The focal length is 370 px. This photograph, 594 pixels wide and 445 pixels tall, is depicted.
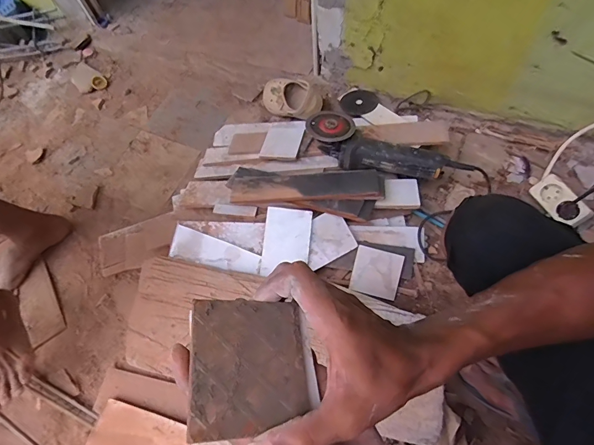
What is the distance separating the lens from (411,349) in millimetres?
273

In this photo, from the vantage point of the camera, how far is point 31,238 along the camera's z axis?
2.646ft

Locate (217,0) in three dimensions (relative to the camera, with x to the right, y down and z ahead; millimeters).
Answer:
(-247, -695, 1172)

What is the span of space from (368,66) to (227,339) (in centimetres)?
79.6

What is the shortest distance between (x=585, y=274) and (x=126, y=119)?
3.479 ft

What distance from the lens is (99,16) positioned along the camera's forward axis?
1150mm

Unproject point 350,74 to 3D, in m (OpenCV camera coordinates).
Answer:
(0.132, -0.364, 0.919)

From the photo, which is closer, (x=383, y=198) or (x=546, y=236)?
(x=546, y=236)

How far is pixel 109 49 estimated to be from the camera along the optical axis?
3.737ft

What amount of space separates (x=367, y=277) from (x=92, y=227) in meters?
0.65

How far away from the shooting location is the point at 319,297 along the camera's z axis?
0.854 feet

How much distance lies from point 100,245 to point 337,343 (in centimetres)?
75.8

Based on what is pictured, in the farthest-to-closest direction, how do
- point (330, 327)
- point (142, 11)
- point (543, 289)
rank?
1. point (142, 11)
2. point (543, 289)
3. point (330, 327)

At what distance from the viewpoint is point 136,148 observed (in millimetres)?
974

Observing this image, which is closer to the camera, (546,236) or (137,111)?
(546,236)

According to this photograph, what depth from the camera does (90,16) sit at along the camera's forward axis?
3.747ft

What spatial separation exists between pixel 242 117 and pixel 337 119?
32.2 centimetres

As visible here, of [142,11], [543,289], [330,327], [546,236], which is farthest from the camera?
[142,11]

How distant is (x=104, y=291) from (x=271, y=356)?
0.67m

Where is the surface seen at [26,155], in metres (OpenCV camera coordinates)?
(-0.727, -0.180, 1.011)

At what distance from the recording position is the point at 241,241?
748 mm

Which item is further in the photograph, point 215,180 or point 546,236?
point 215,180

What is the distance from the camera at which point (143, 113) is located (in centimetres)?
103.0
